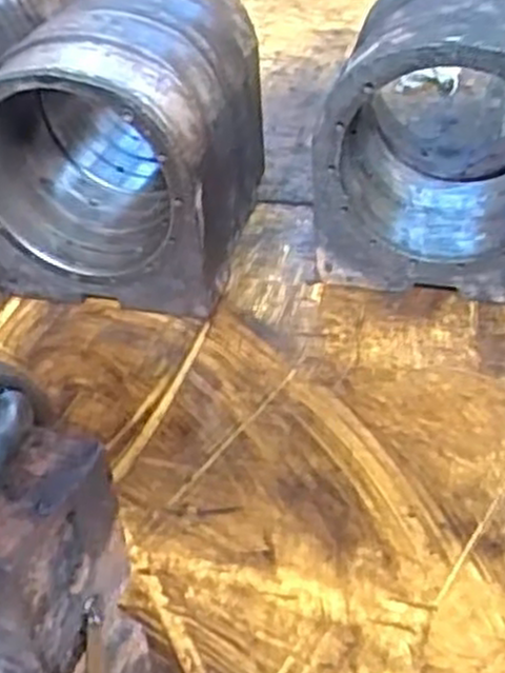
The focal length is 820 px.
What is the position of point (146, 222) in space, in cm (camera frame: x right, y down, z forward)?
(-11.8, -12.6, 90.8)

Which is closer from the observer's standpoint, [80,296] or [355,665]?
[355,665]

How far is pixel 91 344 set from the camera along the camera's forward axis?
2.750 ft

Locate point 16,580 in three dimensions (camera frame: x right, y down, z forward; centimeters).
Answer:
(-9.8, 10.1, 33.8)

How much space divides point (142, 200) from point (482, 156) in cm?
40.4

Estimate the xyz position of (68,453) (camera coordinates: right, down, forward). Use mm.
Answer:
(-87, 56, 389)

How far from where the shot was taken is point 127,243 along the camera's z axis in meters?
0.879

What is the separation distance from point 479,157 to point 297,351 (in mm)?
368

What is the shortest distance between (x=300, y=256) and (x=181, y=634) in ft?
1.537

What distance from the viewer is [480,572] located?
0.601 m

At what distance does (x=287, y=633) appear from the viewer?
57.4cm

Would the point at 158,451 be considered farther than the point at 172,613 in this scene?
Yes

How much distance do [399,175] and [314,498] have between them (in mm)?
420

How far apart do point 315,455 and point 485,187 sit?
404 mm

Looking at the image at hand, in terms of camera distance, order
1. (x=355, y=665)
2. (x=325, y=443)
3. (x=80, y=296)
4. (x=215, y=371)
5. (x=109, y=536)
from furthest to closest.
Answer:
(x=80, y=296), (x=215, y=371), (x=325, y=443), (x=355, y=665), (x=109, y=536)

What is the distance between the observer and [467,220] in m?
0.880

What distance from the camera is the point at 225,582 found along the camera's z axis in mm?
609

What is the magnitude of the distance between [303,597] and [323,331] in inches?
11.87

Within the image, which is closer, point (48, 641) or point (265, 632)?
point (48, 641)

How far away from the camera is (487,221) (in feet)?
2.855

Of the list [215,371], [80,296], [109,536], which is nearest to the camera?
[109,536]

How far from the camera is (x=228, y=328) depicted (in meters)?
0.838

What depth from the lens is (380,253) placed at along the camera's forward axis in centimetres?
83.9
